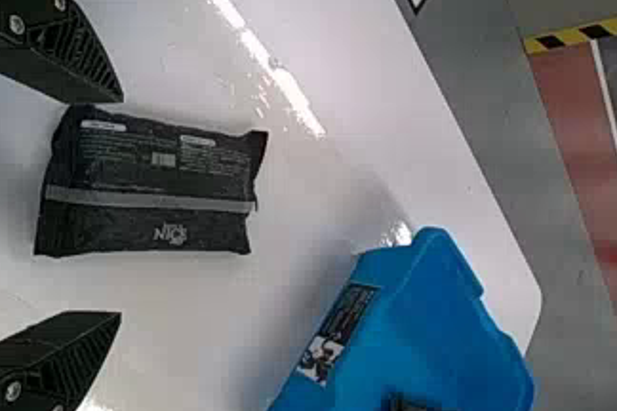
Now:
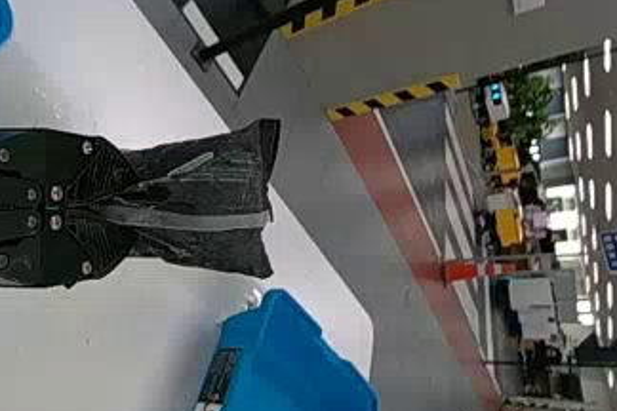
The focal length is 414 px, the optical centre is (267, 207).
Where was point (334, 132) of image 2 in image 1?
[528, 69]
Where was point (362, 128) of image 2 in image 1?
[570, 66]
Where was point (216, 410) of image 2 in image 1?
[336, 349]
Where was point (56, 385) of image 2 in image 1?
[166, 279]
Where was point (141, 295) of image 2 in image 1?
[270, 203]
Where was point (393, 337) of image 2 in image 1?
[551, 320]
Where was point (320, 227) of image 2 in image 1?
[487, 179]
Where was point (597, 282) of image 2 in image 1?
out of view
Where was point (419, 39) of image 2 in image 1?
out of view
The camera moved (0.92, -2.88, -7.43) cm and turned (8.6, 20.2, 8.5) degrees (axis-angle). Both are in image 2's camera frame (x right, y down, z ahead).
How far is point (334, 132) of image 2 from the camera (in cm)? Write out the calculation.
Match in image 1: (528, 69)
Lens distortion: small
Corrected for the turn = (528, 69) rotated by (-8.6, -20.2, -8.5) degrees = (335, 127)
Disparity in y = 127 − 132 = -5 px, too small to triangulate
Depth by eye ≈ 273.8 cm
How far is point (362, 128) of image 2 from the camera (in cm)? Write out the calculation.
Match in image 1: (570, 66)
Lens distortion: small
Corrected for the turn = (570, 66) rotated by (-8.6, -20.2, -8.5) degrees = (365, 123)
Disparity in y = 123 − 128 = -5 px, too small to triangulate
Depth by eye ≈ 317.4 cm
